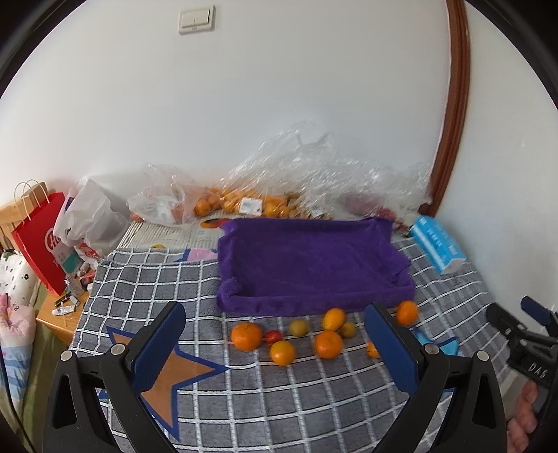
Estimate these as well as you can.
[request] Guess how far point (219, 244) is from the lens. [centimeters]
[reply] about 37.7 cm
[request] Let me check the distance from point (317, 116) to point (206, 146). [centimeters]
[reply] about 29.3 cm
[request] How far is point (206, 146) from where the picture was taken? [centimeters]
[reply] about 49.2 cm
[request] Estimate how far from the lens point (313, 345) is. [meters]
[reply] about 0.275 m
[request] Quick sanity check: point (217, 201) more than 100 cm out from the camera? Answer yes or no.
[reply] no
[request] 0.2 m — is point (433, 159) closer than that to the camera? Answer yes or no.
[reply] no
